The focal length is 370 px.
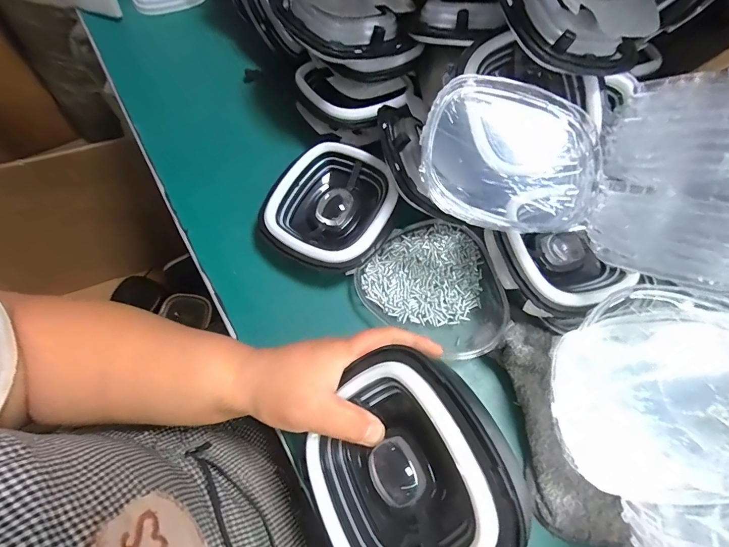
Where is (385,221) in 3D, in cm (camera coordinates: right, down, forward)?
(2.0, -5.0, 35.7)

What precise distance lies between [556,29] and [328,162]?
0.229m

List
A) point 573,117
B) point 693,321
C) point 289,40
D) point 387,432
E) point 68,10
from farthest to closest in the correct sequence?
point 68,10 → point 289,40 → point 573,117 → point 693,321 → point 387,432

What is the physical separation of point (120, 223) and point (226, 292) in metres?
0.327

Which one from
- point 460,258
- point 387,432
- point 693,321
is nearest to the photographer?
point 387,432

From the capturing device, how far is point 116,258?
104.7 centimetres

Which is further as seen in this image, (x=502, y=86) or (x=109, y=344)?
(x=502, y=86)

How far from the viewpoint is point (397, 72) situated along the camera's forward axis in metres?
0.425

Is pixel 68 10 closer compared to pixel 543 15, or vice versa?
pixel 543 15

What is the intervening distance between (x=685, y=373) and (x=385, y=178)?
11.71 inches

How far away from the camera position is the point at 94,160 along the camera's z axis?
2.650ft

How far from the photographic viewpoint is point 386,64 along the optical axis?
1.284 ft

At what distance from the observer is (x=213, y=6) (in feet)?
1.794

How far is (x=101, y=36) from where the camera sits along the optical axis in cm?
57.3

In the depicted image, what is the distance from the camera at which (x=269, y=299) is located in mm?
1009

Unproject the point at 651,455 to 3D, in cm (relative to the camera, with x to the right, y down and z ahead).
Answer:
(22.0, 14.0, 28.5)

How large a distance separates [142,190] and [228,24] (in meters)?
0.515

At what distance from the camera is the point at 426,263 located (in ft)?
1.260

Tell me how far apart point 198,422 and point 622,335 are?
353mm

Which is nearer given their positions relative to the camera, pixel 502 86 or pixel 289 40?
pixel 502 86

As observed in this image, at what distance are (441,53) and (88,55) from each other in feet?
3.079

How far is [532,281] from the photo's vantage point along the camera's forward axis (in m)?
0.315

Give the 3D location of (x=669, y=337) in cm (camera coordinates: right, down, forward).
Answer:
(24.2, 5.1, 29.6)
